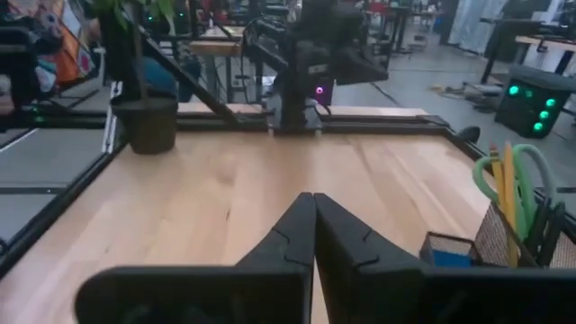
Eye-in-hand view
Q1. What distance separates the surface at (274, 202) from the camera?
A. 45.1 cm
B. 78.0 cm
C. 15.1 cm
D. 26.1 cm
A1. A

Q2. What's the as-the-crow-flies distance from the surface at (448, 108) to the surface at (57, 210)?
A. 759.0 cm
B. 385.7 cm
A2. B

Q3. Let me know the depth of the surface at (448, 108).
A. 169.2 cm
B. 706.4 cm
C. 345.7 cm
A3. C

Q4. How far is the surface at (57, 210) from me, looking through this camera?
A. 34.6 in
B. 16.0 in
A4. B

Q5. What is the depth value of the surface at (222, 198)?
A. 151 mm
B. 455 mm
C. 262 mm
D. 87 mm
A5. B

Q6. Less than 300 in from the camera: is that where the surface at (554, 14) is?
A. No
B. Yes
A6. B

